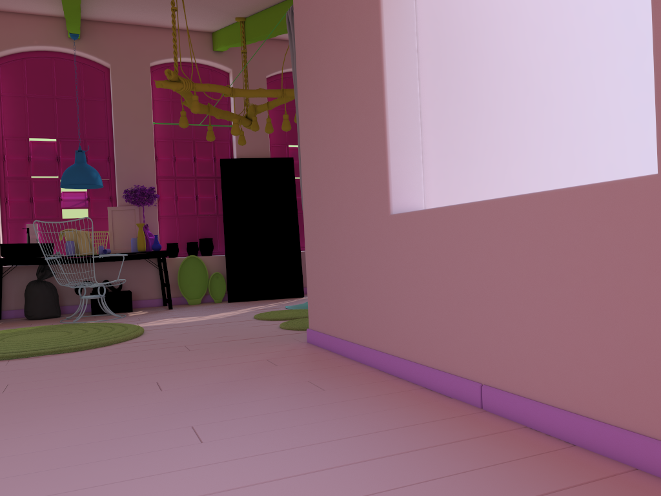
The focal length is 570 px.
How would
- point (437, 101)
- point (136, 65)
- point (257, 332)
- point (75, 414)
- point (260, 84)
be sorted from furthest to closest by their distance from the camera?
point (260, 84) → point (136, 65) → point (257, 332) → point (437, 101) → point (75, 414)

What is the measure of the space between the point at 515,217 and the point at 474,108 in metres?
1.50

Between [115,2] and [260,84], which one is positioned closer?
[115,2]

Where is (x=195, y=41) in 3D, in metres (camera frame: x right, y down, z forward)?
(-2.05, -3.24, 8.69)

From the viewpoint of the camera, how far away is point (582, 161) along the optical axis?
395 cm

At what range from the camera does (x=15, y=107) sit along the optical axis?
7.94 m

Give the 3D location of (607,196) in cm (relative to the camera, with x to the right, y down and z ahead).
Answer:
(92, -19, 190)

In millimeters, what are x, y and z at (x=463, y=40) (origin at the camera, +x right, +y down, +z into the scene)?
(826, -1334, 3565)

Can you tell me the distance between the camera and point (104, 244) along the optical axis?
25.6ft

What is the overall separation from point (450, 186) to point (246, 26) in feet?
15.1

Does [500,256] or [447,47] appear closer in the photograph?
[500,256]

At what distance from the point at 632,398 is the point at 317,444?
1122 mm

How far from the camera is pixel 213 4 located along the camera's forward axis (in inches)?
243

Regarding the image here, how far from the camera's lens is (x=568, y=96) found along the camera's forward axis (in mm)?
3901

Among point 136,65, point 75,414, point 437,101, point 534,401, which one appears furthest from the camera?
point 136,65

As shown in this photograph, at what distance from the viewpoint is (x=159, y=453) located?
86.0 inches

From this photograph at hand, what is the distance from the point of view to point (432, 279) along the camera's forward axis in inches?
114

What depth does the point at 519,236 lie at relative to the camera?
230cm

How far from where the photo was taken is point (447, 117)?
3.52 metres

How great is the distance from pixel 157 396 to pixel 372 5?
252 cm

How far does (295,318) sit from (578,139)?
3.32 meters

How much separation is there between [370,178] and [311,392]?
132 centimetres
